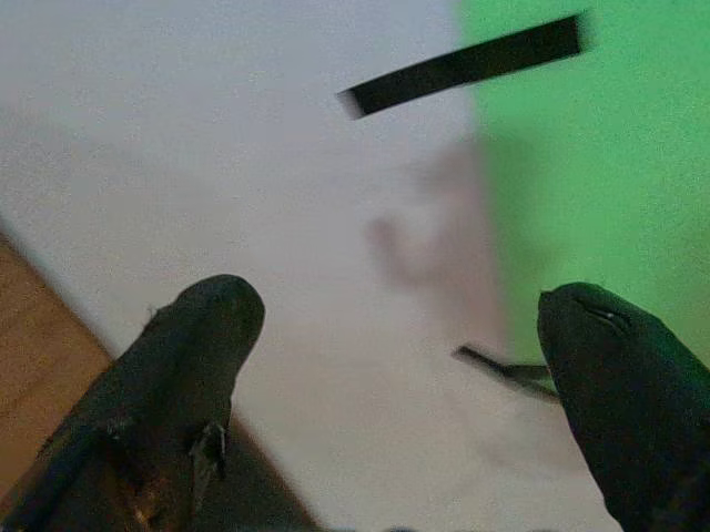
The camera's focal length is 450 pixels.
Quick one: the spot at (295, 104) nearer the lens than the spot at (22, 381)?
yes
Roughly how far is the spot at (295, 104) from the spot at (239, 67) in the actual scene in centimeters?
approx. 4 cm
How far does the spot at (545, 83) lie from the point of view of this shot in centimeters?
approx. 20 cm
